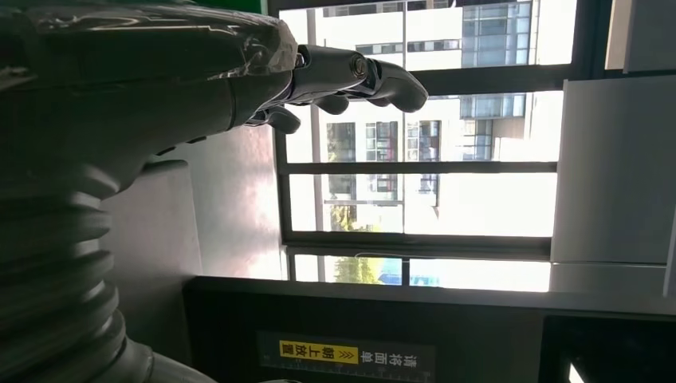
In terms of distance to the camera, which is greater: the spot at pixel (631, 52) or the spot at pixel (199, 356)? Tell me briefly.
Answer: The spot at pixel (631, 52) is more distant.
need distance the spot at pixel (602, 197) to the spot at pixel (199, 356)
A rough figure will do. Tell me briefly.
Answer: My estimate is 224 centimetres.
How far away from the viewer does the spot at pixel (575, 98) sit? A rough figure will do. Tell me briefly.
Answer: The camera is 188 centimetres from the spot at pixel (575, 98).
is the camera less than 80 centimetres away from the spot at pixel (672, 117)
Answer: no
what depth is the spot at pixel (595, 221) at
A rough figure will do. Tell me briefly.
Answer: Its depth is about 193 centimetres.
How far off is the spot at pixel (591, 140) from whoever took this picture? A rough figure will do. Tell me briefly.
Answer: The camera is 188 centimetres from the spot at pixel (591, 140).
quick q: the spot at pixel (602, 197) under 100 centimetres from the cam?
Answer: no
